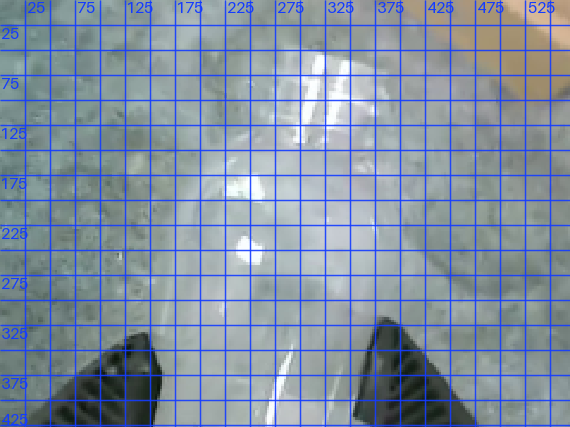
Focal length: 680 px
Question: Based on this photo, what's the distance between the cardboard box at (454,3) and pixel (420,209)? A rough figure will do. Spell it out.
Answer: seven centimetres

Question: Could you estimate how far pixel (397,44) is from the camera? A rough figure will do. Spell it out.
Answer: twenty-three centimetres

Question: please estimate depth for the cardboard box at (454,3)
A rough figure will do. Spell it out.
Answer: twenty centimetres

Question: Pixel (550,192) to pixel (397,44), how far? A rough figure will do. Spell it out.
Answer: seven centimetres

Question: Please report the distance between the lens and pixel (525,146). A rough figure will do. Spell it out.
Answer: twenty-three centimetres

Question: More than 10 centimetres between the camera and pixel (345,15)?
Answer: yes

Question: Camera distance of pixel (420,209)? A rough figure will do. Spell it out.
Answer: twenty-three centimetres

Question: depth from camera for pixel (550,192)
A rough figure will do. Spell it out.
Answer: twenty-three centimetres

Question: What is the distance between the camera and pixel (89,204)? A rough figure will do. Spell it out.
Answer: twenty-four centimetres

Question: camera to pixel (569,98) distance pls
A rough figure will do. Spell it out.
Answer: twenty-three centimetres

